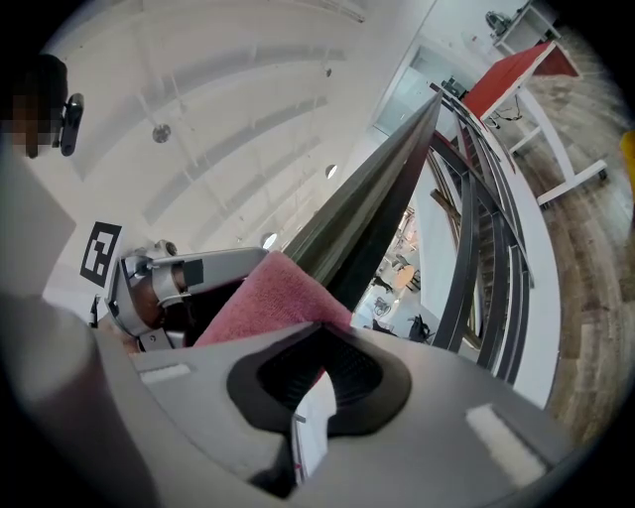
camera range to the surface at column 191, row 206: 2187 mm
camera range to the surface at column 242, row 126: 2004 mm
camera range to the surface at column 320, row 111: 3112 mm
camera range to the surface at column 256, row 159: 2788 mm
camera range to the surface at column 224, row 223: 3178 mm
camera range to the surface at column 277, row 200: 4398 mm
